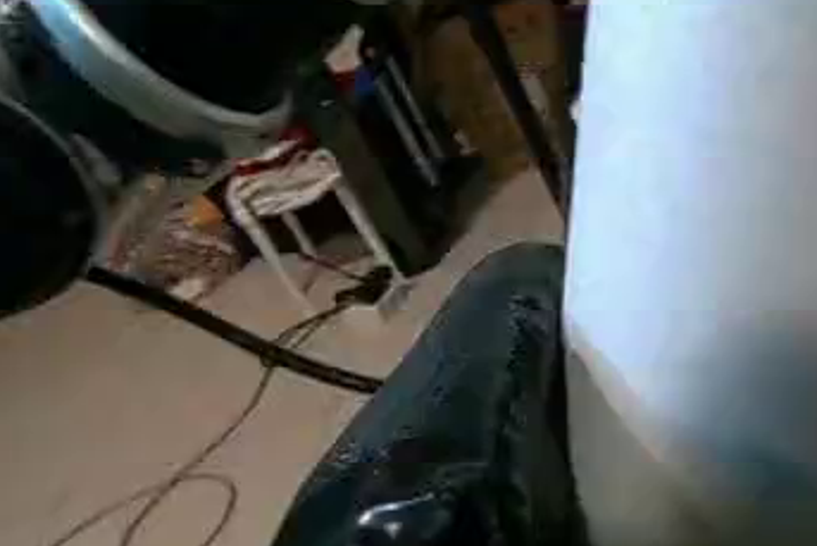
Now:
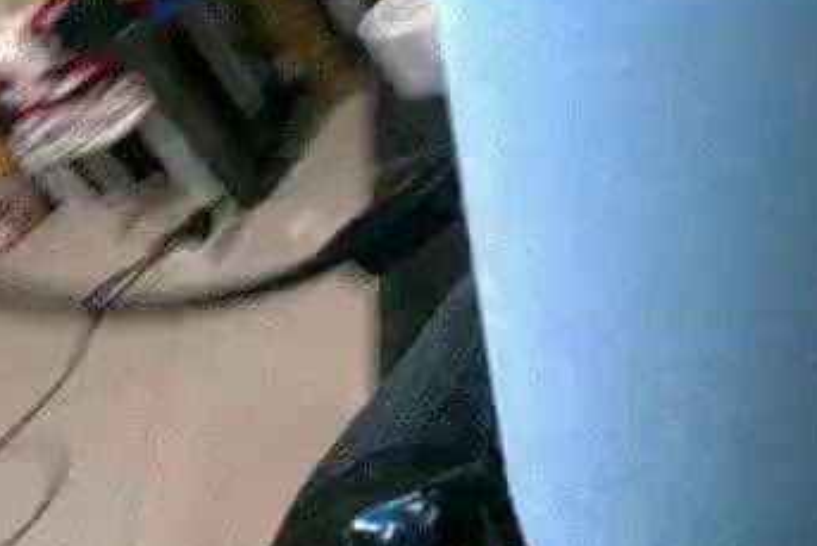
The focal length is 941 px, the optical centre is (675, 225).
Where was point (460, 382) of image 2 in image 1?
on the gripper
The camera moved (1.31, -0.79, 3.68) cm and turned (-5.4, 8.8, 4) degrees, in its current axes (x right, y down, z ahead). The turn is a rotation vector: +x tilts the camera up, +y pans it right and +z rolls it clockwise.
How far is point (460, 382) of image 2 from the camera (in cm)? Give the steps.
In image 1: it moves with the camera, so can't triangulate
Depth by eye ≈ 7.8 cm
